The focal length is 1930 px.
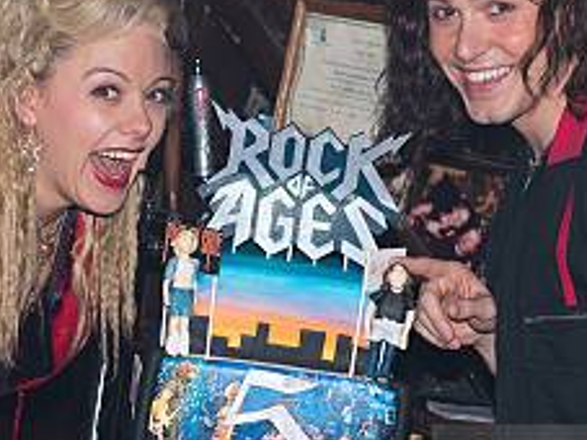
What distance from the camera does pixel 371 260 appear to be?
293 cm

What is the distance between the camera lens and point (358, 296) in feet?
9.59

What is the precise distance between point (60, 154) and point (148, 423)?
43 centimetres

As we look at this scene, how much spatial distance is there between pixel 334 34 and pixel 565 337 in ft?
7.48

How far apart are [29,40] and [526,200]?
2.61ft

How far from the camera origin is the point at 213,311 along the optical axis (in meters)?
2.93

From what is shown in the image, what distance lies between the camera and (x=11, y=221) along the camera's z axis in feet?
9.35

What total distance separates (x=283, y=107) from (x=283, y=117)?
5 centimetres

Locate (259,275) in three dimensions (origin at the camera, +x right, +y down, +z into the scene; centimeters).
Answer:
(-5, 8, 293)

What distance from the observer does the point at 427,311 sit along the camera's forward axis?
3.08m

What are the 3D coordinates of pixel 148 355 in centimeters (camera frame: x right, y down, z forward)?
(-23, 22, 308)

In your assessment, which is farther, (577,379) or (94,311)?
(94,311)

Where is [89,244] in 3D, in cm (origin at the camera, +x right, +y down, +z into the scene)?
(-33, 4, 313)

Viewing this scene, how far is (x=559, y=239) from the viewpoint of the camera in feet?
8.26

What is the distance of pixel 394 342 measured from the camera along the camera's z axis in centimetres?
293

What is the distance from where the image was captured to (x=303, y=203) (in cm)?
295

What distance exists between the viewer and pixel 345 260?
2.94 meters

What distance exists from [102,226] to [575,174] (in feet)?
3.06

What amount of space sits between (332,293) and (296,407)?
0.60 feet

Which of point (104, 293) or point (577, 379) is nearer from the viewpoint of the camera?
point (577, 379)
